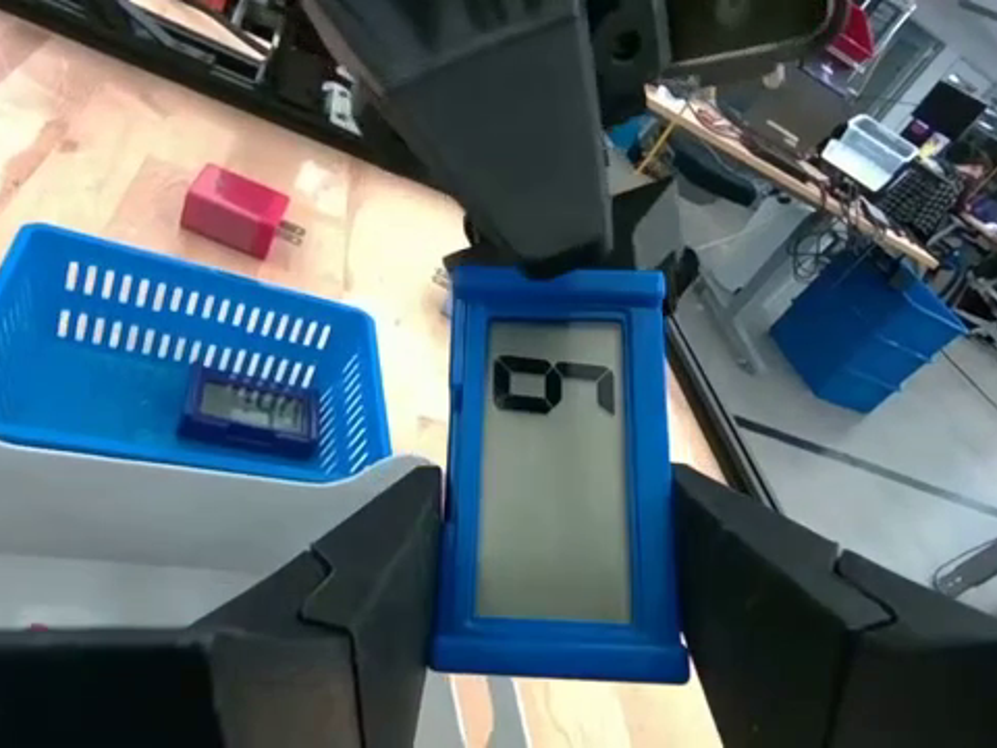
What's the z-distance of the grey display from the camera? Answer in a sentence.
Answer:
The grey display has a depth from the camera of 9.4 cm.
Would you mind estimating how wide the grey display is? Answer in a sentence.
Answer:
The span of the grey display from edge to edge is 2.0 cm.
